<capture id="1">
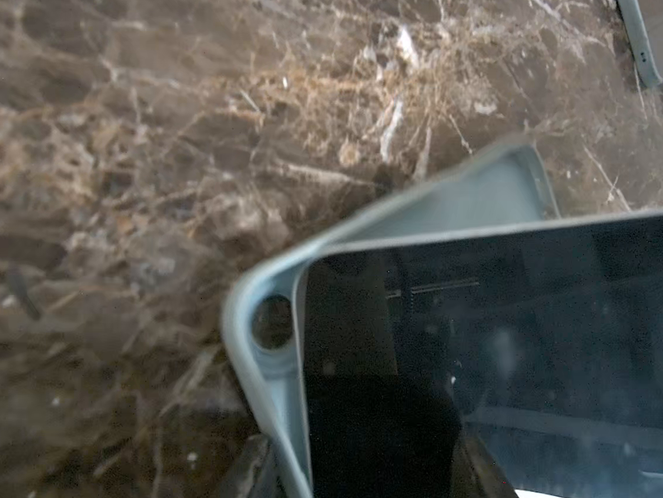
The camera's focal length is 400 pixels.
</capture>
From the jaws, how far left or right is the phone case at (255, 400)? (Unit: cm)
Left 2.5 cm.
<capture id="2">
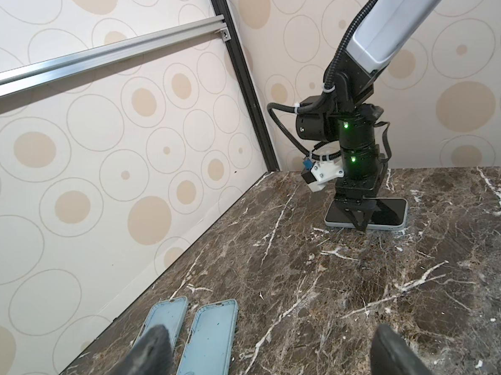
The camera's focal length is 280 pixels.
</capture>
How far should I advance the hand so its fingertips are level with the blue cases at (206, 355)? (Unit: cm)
19.8 cm.
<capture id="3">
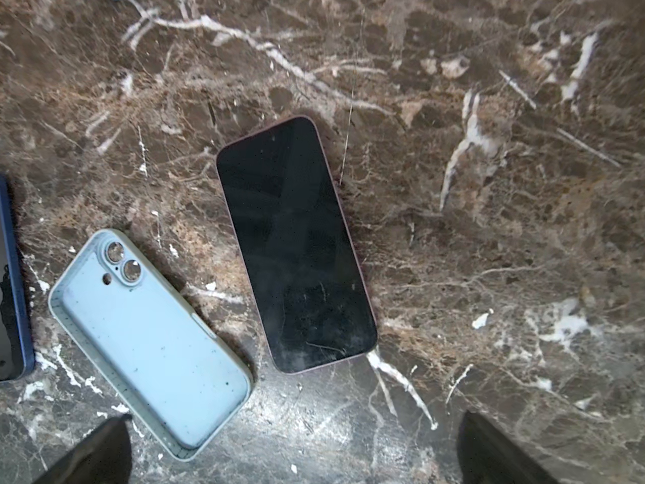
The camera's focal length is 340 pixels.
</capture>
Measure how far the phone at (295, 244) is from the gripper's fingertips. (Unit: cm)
13.3 cm.
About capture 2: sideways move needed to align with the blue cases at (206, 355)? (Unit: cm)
Left 8.8 cm.
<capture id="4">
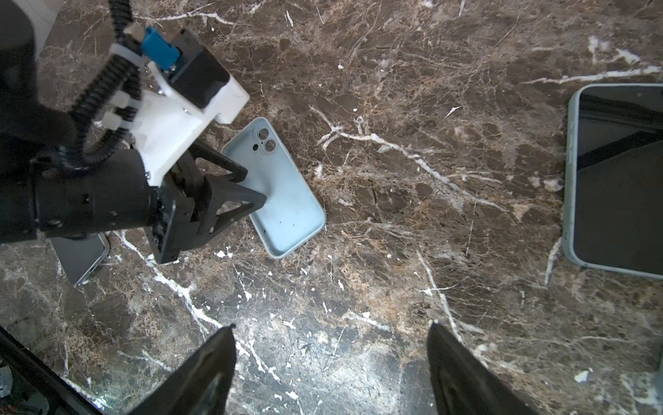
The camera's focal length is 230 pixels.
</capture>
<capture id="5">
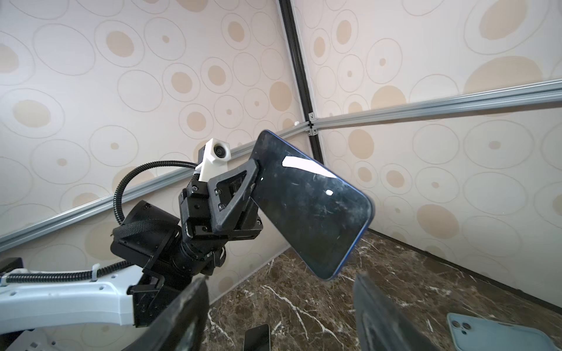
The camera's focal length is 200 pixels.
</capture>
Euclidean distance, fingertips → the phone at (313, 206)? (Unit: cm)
7.7 cm.
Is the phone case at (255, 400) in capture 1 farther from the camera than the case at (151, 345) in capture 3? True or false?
False.
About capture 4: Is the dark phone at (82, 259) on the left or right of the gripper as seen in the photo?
Left.
